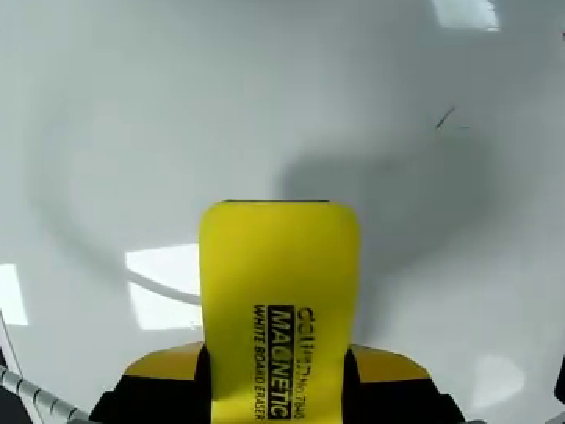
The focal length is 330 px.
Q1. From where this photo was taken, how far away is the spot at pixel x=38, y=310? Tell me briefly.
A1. 180 mm or so.

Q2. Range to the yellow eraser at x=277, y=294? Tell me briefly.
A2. Its depth is about 91 mm.

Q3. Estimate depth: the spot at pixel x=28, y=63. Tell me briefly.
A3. 170 mm from the camera.

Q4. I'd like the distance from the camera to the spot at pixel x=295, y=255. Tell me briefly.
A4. About 91 mm.

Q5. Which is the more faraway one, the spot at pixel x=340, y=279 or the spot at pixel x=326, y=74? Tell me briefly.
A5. The spot at pixel x=326, y=74 lies farther out.

